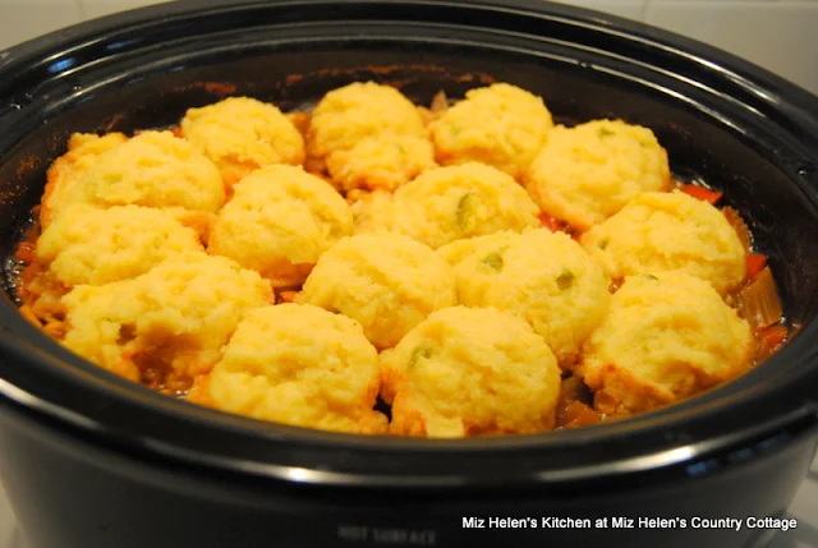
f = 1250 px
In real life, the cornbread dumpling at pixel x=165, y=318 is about 6.6 cm long.
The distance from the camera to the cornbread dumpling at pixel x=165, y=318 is 38.3 cm.
